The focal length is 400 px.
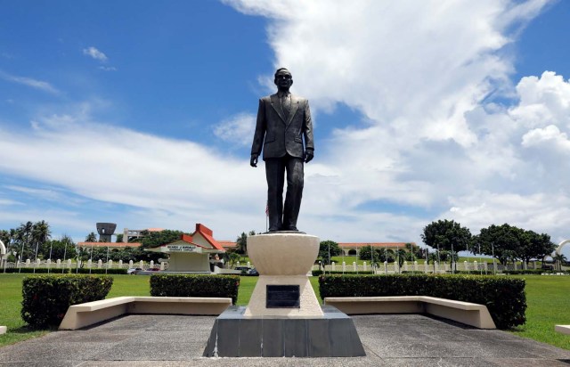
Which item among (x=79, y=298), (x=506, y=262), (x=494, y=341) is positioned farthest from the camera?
(x=506, y=262)

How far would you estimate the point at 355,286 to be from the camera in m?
12.0

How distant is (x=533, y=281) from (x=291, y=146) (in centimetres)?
3138

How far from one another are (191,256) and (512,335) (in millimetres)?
41912

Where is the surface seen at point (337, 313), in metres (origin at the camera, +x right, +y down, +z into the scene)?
(0.88, 2.18, 6.68)

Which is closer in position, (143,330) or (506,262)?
(143,330)

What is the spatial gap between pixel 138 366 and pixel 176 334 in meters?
2.72

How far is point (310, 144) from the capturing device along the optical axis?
781 cm

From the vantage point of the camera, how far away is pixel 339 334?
5.79 meters

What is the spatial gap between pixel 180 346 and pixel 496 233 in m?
83.4

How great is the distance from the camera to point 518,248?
7550 cm

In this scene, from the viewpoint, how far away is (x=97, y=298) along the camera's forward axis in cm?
1000

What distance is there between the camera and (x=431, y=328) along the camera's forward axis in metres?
8.66

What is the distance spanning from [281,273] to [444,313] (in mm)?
5671

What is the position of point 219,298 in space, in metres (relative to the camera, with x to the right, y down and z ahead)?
(-1.81, 3.19, 11.00)

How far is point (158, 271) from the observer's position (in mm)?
52844

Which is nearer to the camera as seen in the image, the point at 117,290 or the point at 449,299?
the point at 449,299

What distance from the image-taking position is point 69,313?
8.24 meters

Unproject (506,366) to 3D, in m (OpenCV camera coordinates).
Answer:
(2.96, 2.45, 5.32)

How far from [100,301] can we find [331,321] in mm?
6197

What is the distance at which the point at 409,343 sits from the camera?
6.83 meters

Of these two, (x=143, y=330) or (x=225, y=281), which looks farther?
(x=225, y=281)

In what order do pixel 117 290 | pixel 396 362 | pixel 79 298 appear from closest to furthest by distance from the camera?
pixel 396 362
pixel 79 298
pixel 117 290
